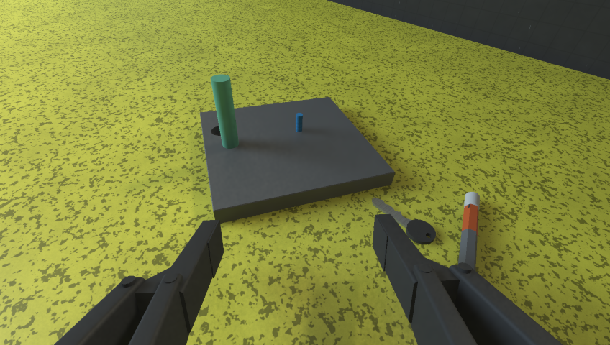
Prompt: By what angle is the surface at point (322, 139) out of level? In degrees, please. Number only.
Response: 0

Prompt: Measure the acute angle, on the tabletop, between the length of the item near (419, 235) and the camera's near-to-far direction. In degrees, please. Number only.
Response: 54

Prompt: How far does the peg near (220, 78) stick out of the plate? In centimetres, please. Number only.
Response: 5.6

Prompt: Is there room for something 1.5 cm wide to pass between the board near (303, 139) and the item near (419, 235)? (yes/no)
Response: no

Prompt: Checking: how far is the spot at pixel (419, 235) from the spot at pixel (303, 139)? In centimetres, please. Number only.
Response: 11.7

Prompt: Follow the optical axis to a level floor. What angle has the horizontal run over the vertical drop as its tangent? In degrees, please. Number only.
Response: 49

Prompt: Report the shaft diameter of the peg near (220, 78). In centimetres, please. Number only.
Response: 1.3

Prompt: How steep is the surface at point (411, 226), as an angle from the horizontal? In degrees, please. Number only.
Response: 1

